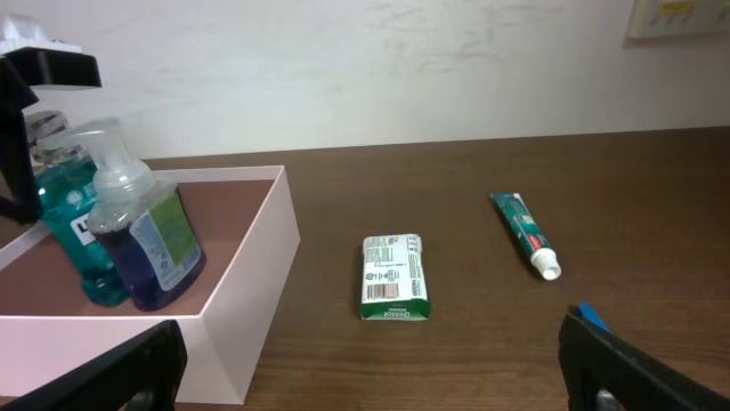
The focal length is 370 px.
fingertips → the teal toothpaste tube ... 31.4 centimeters.
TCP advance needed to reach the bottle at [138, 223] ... 19.5 centimeters.
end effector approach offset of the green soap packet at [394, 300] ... 16.2 centimeters.
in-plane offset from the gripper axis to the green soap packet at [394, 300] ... Right: 2.4 centimeters / down: 11.9 centimeters.
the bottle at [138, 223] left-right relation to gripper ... Left.
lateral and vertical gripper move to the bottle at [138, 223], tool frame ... Left: 18.5 centimeters / down: 6.8 centimeters.
